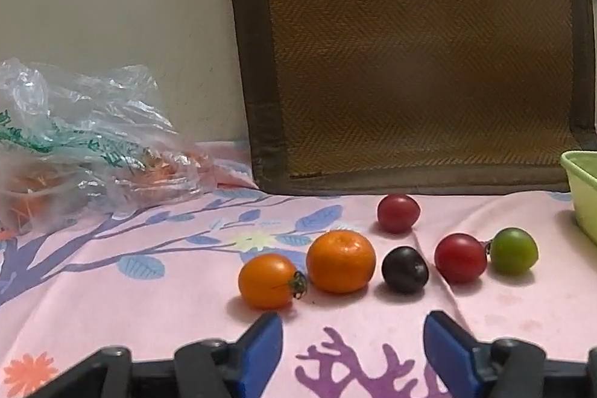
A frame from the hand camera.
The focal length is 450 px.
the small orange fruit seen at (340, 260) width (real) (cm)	3.8
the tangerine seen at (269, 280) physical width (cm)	3.3
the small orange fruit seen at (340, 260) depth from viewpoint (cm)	24.2
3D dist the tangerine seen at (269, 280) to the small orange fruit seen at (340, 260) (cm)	4.0
